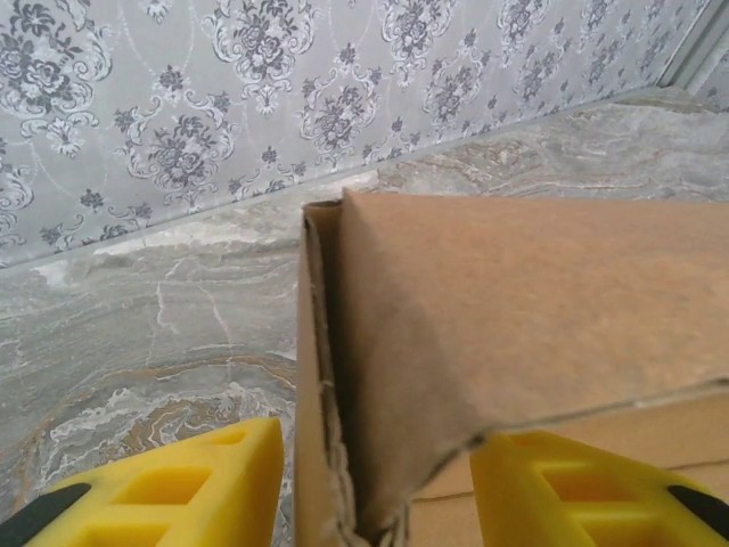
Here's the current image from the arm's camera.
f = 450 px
which one closer to camera, point x=170, y=490 or point x=116, y=187?
point x=170, y=490
does the camera sit more than 1 m from point x=669, y=64
nope
Which is the closer of the two, point x=211, y=38 or point x=607, y=495?
point x=607, y=495
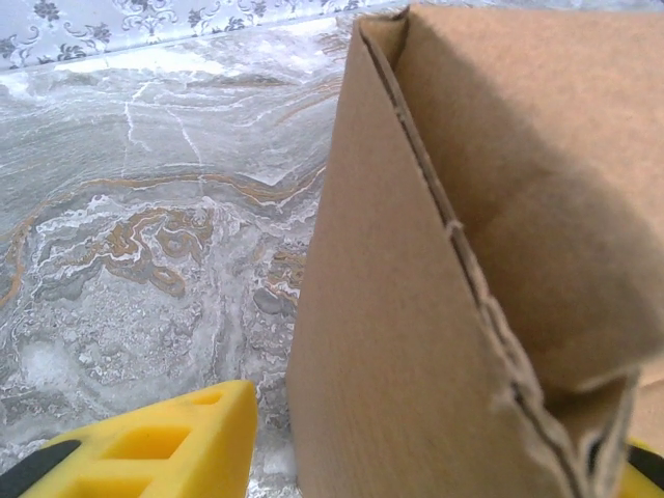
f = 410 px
which one closer to camera, point x=58, y=206 or point x=119, y=379?
point x=119, y=379
does the camera sit more than 0.093 m from point x=241, y=285
yep
Which is the closer of the two, point x=49, y=304 or point x=204, y=416?
point x=204, y=416
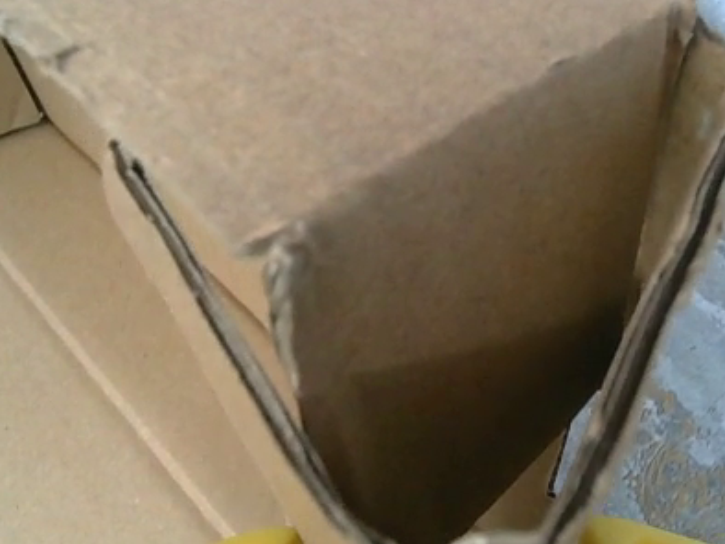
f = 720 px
does the camera sit more than 0.1 m from point x=39, y=399
yep
Which is the closer of the two, point x=687, y=508 or point x=56, y=228?
point x=687, y=508
